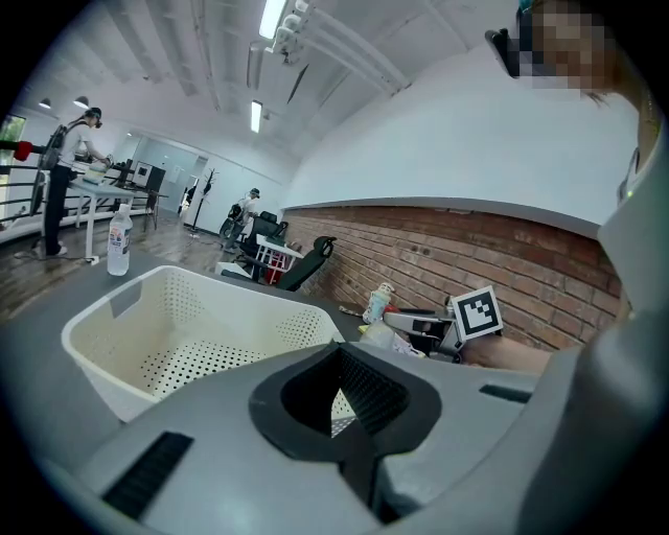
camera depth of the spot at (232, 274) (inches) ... 33.8
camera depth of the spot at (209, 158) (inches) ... 122.5
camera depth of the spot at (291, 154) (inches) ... 160.7
